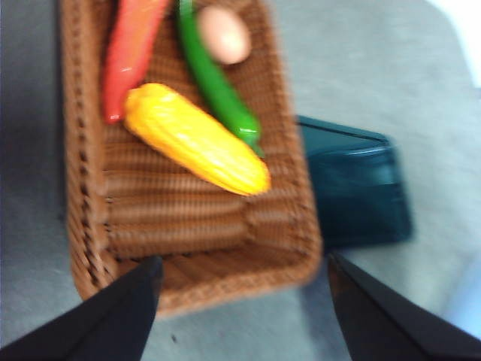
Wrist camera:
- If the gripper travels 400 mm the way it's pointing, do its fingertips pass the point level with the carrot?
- yep
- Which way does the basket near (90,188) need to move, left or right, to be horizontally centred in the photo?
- right
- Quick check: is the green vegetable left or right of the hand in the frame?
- left
